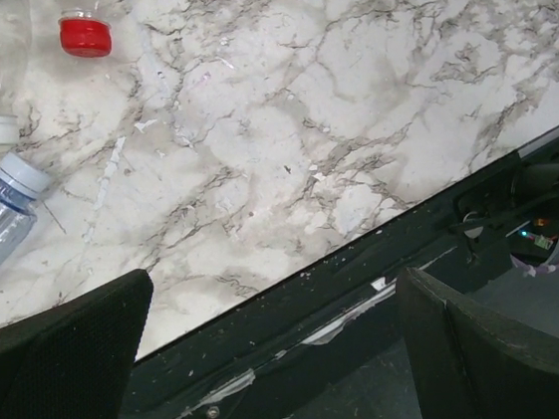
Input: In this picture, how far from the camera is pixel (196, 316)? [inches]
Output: That's 15.1 inches.
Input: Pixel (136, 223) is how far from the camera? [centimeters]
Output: Pixel (136, 223) sits about 35.9 centimeters away.
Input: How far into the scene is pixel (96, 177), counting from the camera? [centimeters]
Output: Maybe 34.6 centimeters.
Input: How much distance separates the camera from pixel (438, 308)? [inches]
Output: Around 4.2 inches.
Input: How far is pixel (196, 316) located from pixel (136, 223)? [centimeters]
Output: About 9.8 centimeters apart.
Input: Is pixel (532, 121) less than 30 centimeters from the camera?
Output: No.
